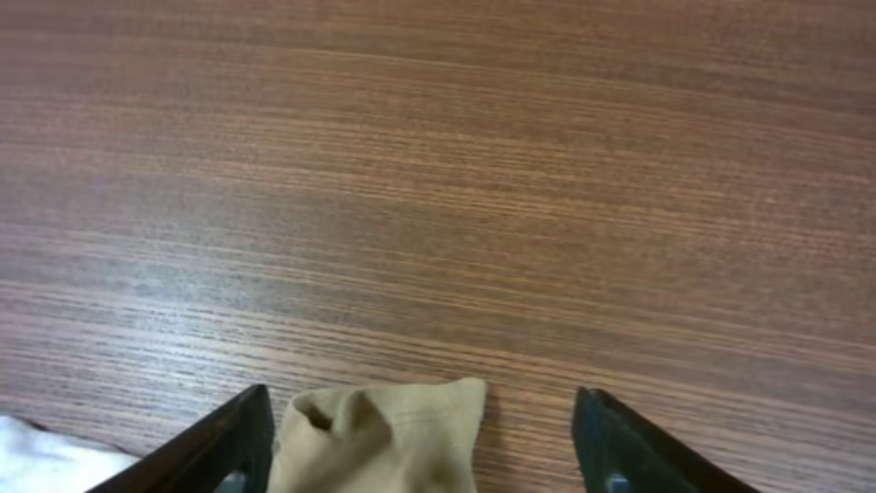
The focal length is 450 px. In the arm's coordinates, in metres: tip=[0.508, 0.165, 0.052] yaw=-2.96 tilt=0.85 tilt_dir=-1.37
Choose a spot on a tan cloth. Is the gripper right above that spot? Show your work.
Tan cloth: pixel (372, 438)
Spot straight below the gripper: (437, 422)
Error right in the picture: about -0.022 m
Error up in the picture: about -0.005 m
Picture right, in the arm's axes = (cos(yaw), sin(yaw)) = (cos(-2.96), sin(-2.96)) = (-0.984, -0.181)
Picture up, in the arm's axes = (-sin(yaw), cos(yaw)) = (0.181, -0.984)
Move = error right * picture right + error up * picture up = -0.022 * (-0.984, -0.181) + (-0.005) * (0.181, -0.984) = (0.021, 0.009) m
Goal = tip + move = (0.508, 0.165) + (0.021, 0.009) = (0.529, 0.174) m
Length of the move = sqrt(0.021^2 + 0.009^2) = 0.023 m
Lined up (within 0.02 m)? 0.023 >= 0.02, so no
